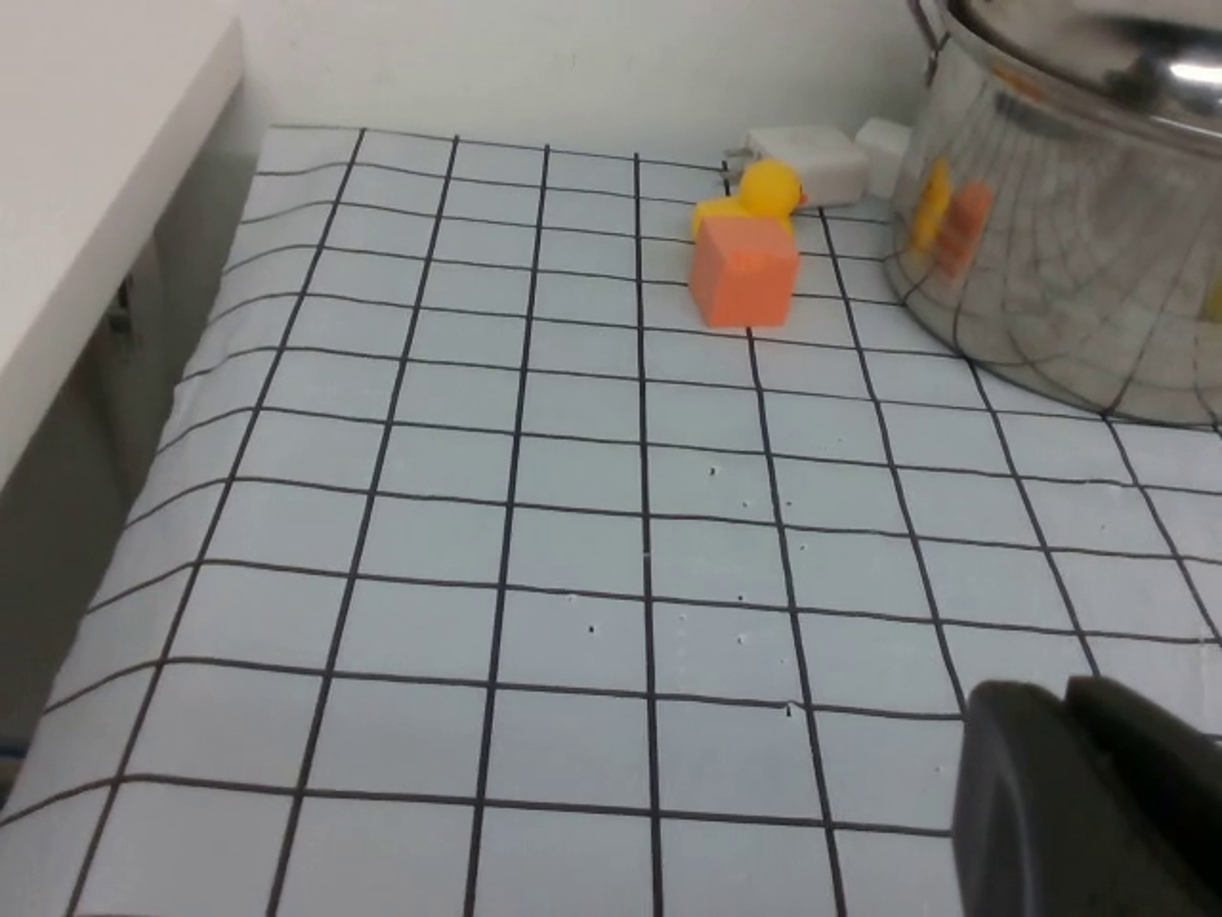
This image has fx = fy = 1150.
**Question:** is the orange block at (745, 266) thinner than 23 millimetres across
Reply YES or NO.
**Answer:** NO

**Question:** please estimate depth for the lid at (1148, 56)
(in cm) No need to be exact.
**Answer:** Roughly 40 centimetres

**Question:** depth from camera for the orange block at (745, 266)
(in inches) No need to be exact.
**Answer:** Roughly 19 inches

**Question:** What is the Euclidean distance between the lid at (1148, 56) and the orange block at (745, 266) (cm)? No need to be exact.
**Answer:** Roughly 16 centimetres

